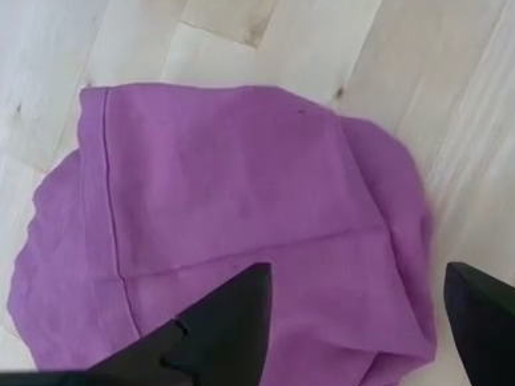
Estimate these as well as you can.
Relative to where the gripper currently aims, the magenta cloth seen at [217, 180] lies 0.051m left and 0.009m up.
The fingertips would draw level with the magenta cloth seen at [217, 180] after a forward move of 0.063m.
